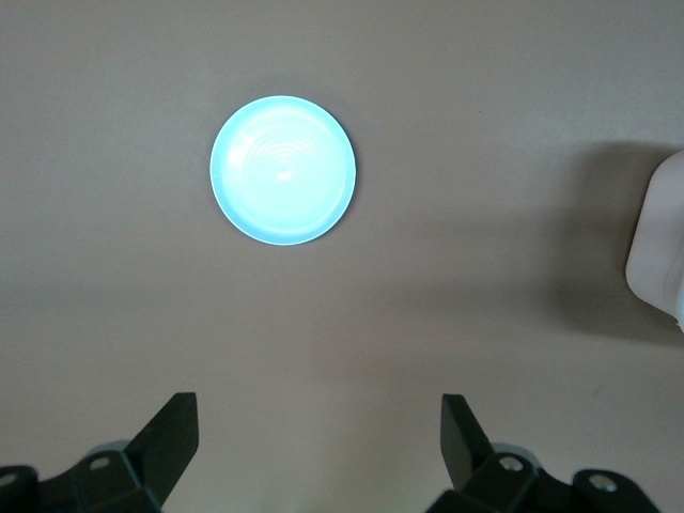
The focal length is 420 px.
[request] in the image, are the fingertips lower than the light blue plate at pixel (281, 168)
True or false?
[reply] True.
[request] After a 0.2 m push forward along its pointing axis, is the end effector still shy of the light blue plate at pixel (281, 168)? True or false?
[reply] True
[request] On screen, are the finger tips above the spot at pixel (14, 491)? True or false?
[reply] True.
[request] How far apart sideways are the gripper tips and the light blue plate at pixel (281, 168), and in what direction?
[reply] The left/right gap between the gripper fingers and the light blue plate at pixel (281, 168) measures 7.3 cm left.
